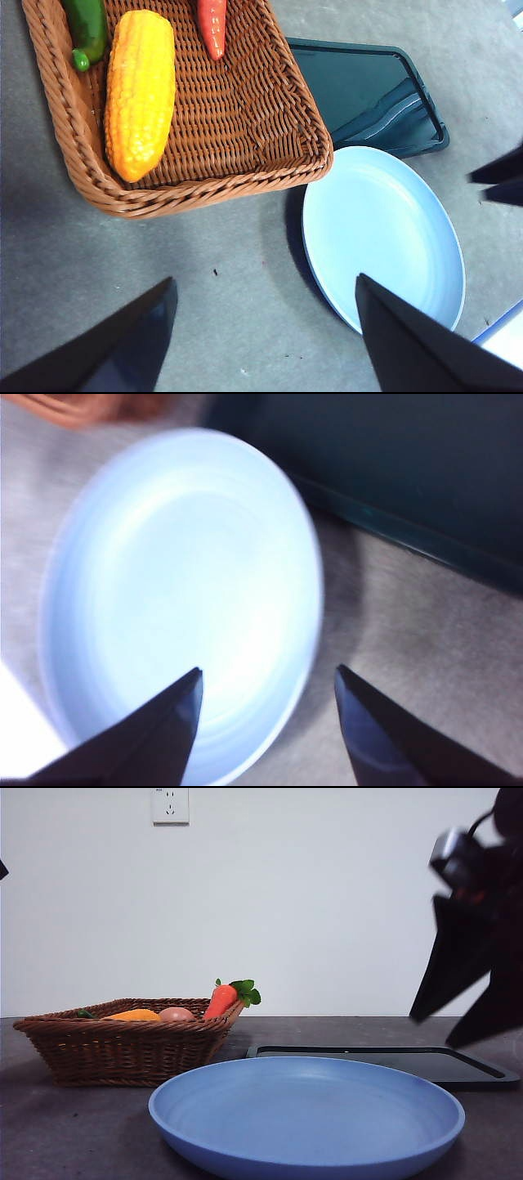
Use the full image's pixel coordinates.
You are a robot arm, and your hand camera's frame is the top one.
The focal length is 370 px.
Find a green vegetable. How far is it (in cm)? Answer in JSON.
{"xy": [86, 27], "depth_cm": 27.7}
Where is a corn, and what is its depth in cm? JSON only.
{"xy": [140, 91], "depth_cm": 25.8}
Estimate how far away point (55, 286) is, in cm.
24.3
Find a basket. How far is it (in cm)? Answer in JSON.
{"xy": [246, 122], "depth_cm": 35.8}
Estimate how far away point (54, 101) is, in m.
0.226
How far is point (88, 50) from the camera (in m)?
0.265
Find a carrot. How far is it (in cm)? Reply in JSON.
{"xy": [213, 24], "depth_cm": 35.6}
